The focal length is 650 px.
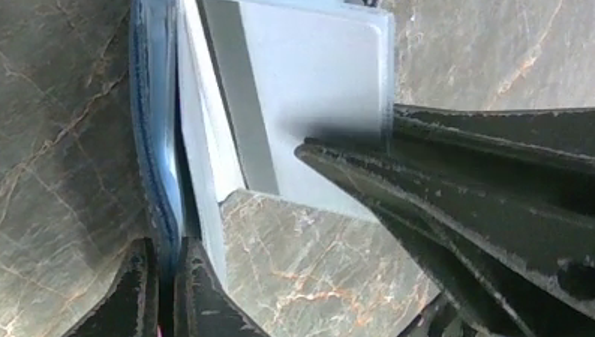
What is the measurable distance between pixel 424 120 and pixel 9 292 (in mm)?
122

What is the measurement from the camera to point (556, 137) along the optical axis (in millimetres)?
158

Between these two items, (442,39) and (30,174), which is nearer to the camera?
(30,174)

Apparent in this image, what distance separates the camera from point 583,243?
0.14 meters

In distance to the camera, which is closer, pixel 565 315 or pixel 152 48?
pixel 152 48

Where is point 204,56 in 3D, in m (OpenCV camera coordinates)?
(-0.025, -0.029, 0.168)

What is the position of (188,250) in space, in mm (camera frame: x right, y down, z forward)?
(-23, 17, 131)

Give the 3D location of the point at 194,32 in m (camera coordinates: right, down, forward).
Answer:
(-0.026, -0.034, 0.161)

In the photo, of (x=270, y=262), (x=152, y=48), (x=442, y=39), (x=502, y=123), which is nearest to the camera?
(x=152, y=48)

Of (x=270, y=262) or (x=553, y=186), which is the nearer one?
(x=553, y=186)

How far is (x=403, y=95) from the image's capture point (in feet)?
1.06

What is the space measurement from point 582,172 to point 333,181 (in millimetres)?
62

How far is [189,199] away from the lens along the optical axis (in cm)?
14.4

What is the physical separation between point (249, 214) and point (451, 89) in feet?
0.53

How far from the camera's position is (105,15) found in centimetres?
17.4

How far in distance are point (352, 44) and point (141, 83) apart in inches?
1.94

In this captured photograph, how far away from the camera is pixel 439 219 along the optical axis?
0.16 metres

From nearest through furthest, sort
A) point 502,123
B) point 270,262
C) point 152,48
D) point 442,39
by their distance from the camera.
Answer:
1. point 152,48
2. point 502,123
3. point 270,262
4. point 442,39

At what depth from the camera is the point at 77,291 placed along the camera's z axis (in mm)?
192

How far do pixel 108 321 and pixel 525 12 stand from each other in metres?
0.38

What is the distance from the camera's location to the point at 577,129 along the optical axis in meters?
0.16

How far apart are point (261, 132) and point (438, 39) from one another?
177 mm

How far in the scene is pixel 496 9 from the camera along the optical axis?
1.260ft
